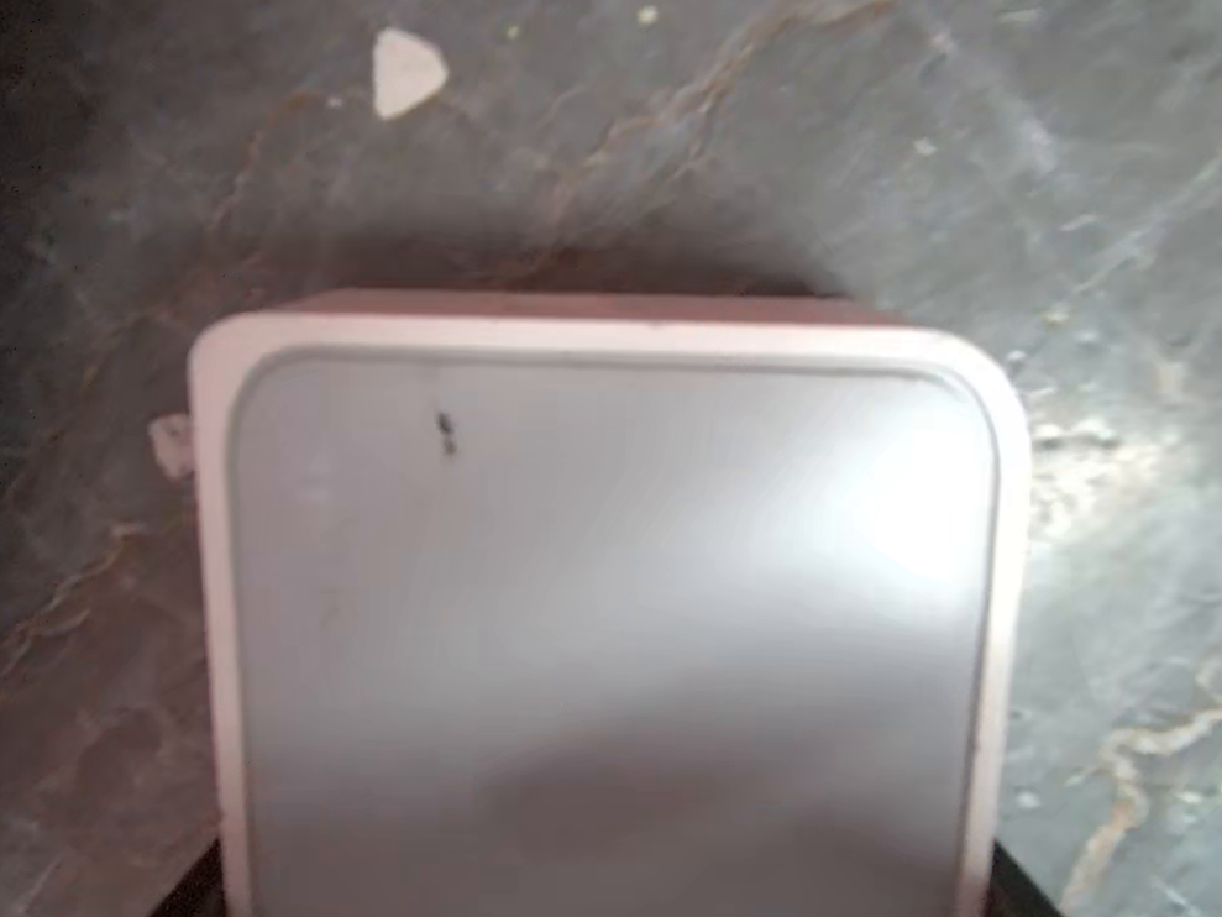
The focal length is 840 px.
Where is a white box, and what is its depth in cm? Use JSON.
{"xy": [604, 690], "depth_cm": 7.1}
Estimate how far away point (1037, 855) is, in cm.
10.4
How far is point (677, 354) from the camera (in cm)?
6.8
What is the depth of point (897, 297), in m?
0.096
